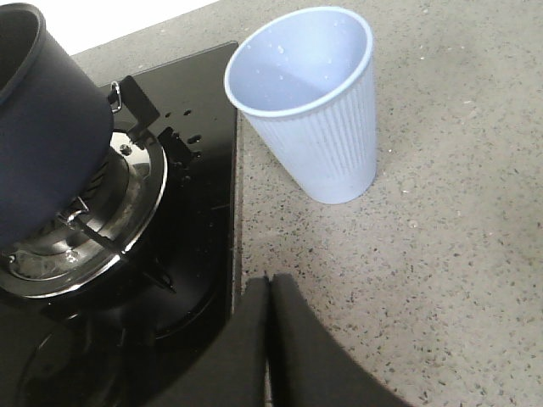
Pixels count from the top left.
gripper has to go left to reach the pot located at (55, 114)? yep
Looking down from my wrist, is the cup off to my left? nope
I need the approach-axis distance from the fingertips to the cup. around 18.7 cm
Please tell me if, in the camera image, the end effector must shift up or down to be aimed at the pot. up
